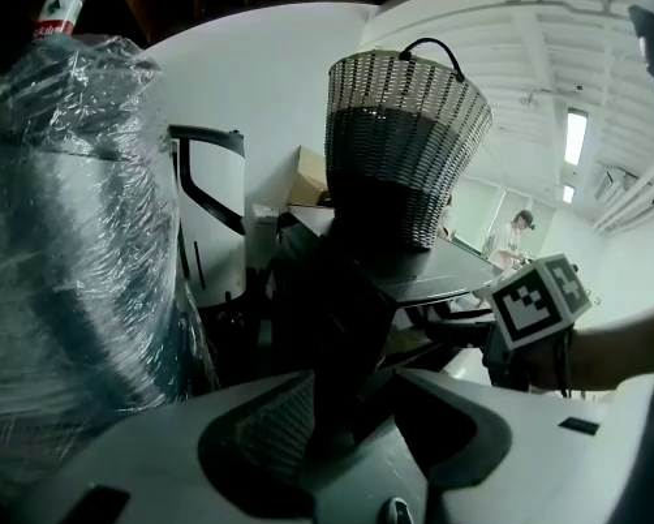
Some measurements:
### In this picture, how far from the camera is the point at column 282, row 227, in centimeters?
~57.7 cm

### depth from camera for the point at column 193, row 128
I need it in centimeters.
~65.9 cm

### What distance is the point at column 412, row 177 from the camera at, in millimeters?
~382 mm

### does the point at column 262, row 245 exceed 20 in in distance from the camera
yes

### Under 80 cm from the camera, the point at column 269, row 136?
no

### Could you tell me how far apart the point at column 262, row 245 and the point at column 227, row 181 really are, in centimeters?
~47.6 cm

